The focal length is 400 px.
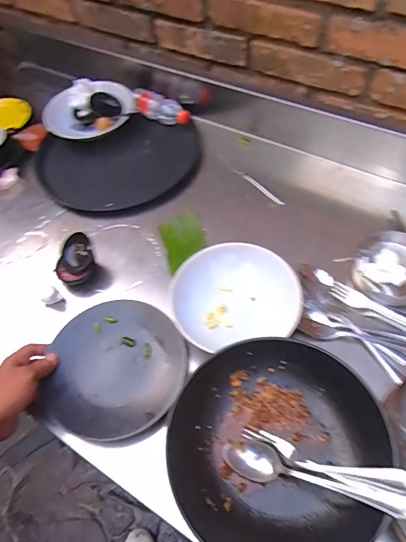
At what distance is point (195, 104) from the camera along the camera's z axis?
0.89 meters

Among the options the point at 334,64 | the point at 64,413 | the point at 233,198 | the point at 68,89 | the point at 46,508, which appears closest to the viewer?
the point at 64,413

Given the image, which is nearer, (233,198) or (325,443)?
(325,443)

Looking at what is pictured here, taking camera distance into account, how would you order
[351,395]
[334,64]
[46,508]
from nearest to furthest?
[351,395] → [334,64] → [46,508]

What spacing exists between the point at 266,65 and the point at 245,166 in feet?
0.58

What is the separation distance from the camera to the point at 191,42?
2.500 ft

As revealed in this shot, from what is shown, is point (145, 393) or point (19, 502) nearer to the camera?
point (145, 393)

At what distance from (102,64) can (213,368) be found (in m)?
0.83

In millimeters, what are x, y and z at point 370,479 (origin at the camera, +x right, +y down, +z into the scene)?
(168, 210, 408)

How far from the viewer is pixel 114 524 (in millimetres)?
1194

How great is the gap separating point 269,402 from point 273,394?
0.036ft

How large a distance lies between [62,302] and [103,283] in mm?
73

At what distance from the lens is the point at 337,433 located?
0.47m

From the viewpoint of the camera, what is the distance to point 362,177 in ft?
2.53

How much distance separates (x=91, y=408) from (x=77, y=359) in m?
0.08

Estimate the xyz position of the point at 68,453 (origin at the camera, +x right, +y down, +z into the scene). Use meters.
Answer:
(-0.435, 0.592, 1.313)

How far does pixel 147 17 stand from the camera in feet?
2.52

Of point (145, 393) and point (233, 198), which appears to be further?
point (233, 198)

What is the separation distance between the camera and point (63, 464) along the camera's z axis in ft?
4.24

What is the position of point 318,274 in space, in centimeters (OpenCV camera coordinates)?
(17.4, 0.5, 60.9)

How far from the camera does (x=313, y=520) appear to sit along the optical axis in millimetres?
429

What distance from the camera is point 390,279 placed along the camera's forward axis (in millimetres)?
589

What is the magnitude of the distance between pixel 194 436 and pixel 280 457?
10.1 centimetres
